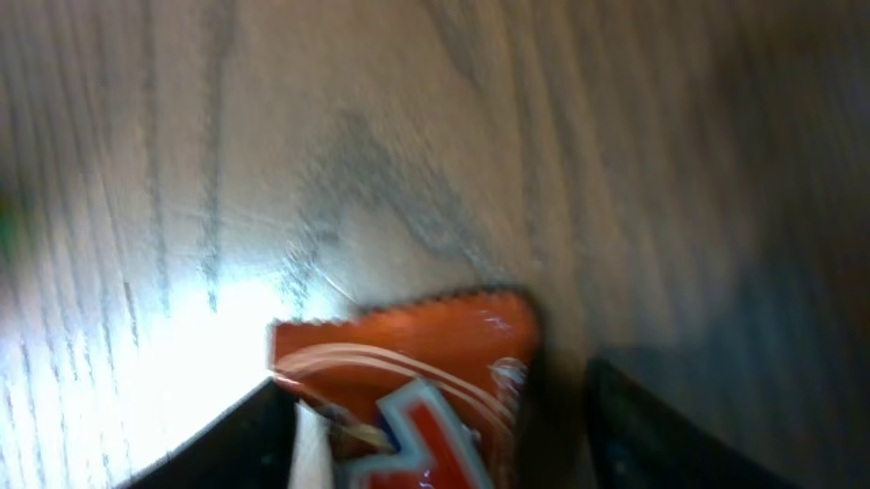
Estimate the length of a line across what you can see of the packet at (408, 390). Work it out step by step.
True span ≈ 4.6 cm
Edge pixels: (290, 390), (519, 390)
Span in the image = 519 - 290 = 229 px
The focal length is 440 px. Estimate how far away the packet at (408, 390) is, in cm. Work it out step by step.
Depth = focal length · true span / span in the image = 440 · 4.6 / 229 = 8.8 cm
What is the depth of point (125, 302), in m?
0.11
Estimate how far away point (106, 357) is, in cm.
11.3
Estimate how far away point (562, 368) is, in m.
0.10
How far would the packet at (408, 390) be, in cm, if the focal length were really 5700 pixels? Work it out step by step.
Depth = focal length · true span / span in the image = 5700 · 4.6 / 229 = 114.5 cm
